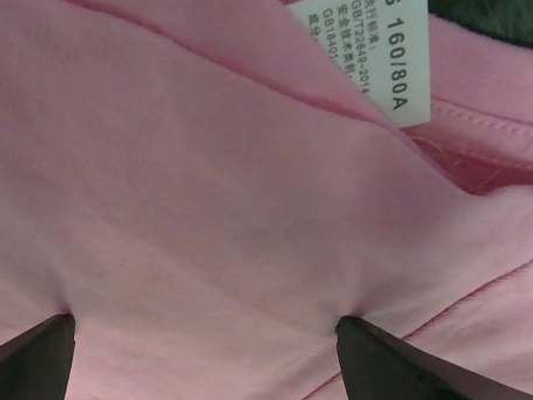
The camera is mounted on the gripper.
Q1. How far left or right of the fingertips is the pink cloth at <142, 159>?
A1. left by 1.5 cm

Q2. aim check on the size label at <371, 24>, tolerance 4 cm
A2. no

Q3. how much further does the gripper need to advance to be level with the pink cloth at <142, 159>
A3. about 1.2 cm

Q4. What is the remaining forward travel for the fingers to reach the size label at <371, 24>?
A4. about 1.6 cm

